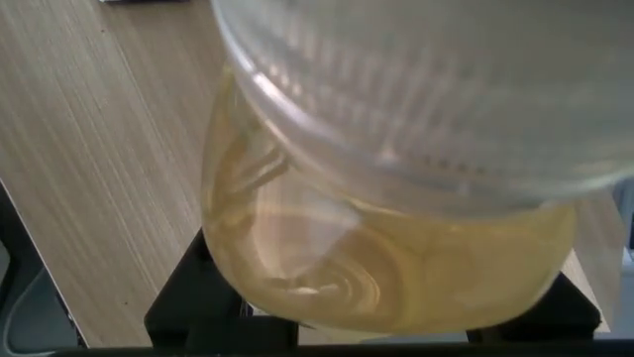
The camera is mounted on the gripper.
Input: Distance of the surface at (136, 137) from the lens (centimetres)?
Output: Approx. 34.5cm
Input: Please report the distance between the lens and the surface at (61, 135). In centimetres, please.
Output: Approx. 30.5cm
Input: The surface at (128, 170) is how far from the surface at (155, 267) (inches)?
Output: Approx. 4.1in
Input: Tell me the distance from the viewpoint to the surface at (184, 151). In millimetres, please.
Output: Approx. 373mm
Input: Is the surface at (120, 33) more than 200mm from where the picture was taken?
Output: Yes
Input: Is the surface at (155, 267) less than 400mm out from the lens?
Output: Yes
